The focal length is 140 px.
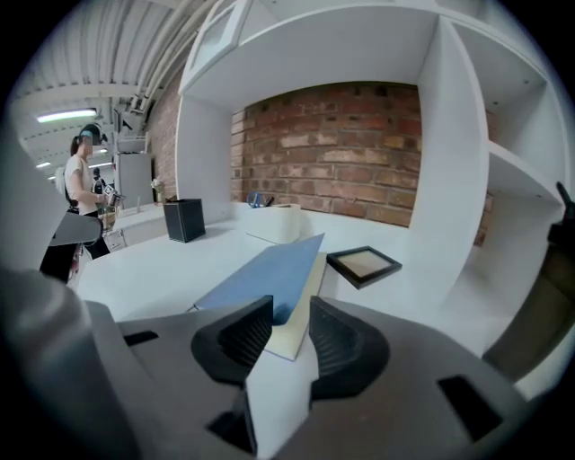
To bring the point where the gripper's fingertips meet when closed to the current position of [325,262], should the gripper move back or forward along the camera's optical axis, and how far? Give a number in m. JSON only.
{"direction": "forward", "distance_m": 0.173}

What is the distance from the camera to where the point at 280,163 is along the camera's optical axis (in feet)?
1.641

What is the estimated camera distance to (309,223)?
0.420 m

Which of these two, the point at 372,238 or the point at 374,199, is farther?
the point at 374,199

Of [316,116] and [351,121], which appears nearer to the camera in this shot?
[351,121]

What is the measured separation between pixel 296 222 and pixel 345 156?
0.879ft

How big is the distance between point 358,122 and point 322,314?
0.505 m

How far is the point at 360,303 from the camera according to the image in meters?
0.179

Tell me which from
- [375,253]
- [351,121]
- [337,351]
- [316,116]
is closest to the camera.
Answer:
[337,351]

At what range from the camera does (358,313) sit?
2.81 inches

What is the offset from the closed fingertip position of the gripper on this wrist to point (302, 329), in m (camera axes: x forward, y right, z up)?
(0.034, 0.021, -0.065)

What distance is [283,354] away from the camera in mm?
112

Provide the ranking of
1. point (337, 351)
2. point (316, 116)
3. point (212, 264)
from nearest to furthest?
point (337, 351) < point (212, 264) < point (316, 116)

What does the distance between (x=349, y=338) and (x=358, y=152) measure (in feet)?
1.529

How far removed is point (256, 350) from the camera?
0.076 meters

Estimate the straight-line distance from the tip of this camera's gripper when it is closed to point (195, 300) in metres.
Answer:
0.155

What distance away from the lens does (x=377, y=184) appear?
14.31 inches

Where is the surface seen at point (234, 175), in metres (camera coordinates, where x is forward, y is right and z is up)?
(0.637, -0.283, 0.281)

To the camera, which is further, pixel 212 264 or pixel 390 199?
pixel 390 199

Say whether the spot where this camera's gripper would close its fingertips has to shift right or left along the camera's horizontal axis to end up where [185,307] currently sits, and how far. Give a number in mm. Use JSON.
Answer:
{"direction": "left", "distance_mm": 141}

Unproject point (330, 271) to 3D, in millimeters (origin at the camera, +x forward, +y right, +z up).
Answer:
(256, 79, -81)

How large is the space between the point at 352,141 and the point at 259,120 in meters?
0.407

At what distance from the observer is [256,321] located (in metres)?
0.078

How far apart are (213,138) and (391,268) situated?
70.7cm

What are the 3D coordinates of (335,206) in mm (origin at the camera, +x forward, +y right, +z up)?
(447, 155, 84)

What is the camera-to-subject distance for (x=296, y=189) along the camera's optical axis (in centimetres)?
49.9

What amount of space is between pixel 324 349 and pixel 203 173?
595 mm
